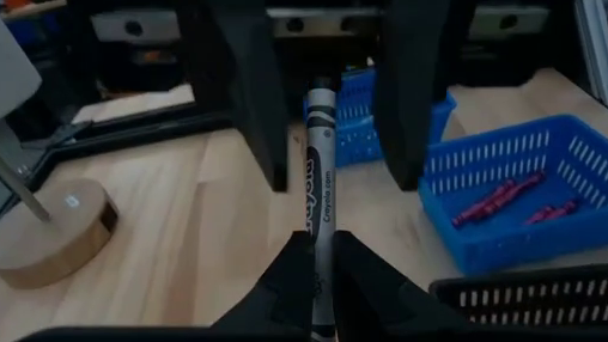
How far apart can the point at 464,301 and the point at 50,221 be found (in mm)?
415

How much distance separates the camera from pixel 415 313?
0.063 meters

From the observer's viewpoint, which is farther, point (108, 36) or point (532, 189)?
point (532, 189)

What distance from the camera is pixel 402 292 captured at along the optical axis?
7.0cm

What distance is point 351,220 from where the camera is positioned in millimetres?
377

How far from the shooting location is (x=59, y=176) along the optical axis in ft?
1.790

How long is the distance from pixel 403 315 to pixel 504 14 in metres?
0.132

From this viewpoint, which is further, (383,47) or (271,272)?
(383,47)

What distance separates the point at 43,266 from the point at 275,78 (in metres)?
0.385

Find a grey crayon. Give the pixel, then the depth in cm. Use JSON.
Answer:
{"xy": [318, 206], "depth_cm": 10.8}

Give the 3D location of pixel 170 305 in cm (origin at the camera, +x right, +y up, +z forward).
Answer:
(-11.9, -12.0, 33.6)

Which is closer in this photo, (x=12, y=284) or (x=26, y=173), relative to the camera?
(x=12, y=284)

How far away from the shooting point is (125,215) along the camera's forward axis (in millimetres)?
449

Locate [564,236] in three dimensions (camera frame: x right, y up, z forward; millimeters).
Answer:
(186, -47, 282)

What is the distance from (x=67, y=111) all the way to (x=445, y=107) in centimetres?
272.7

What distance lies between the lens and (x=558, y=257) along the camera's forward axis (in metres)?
0.305

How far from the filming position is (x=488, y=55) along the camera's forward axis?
0.166m

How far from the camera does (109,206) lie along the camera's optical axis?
0.430 m
